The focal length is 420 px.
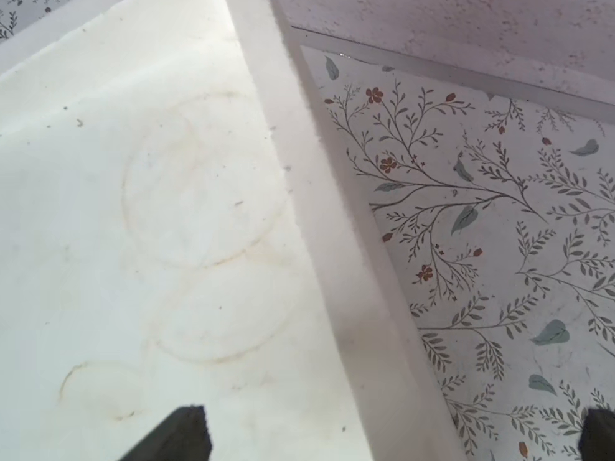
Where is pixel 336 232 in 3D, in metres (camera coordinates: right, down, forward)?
(0.008, 0.000, 0.108)

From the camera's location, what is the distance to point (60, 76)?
180 millimetres

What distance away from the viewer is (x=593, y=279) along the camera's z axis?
32.6 centimetres

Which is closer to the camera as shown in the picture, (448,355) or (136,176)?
(136,176)

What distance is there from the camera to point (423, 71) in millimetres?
421

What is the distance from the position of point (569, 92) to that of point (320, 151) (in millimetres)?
394

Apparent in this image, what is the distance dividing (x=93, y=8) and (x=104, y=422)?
13.3cm

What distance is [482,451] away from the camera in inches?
12.82

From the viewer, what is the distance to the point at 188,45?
0.578 feet

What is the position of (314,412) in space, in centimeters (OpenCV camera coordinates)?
(0.4, 5.1, 13.2)

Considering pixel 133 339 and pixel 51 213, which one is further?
pixel 51 213

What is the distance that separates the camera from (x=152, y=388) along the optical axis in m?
0.15

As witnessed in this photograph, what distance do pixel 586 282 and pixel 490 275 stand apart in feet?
0.27

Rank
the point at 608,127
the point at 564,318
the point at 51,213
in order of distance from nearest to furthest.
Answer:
1. the point at 51,213
2. the point at 564,318
3. the point at 608,127

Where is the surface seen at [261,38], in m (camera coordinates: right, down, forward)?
(-0.013, -0.055, 0.129)

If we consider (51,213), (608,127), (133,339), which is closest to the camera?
(133,339)

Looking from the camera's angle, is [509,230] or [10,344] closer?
[10,344]

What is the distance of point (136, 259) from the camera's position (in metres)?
0.17

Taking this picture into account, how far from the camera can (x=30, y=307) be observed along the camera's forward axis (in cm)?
17.3

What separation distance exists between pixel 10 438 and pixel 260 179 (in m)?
0.11

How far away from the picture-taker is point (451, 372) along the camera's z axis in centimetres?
34.5

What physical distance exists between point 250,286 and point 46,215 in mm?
87

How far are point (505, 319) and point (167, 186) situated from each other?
0.967 feet
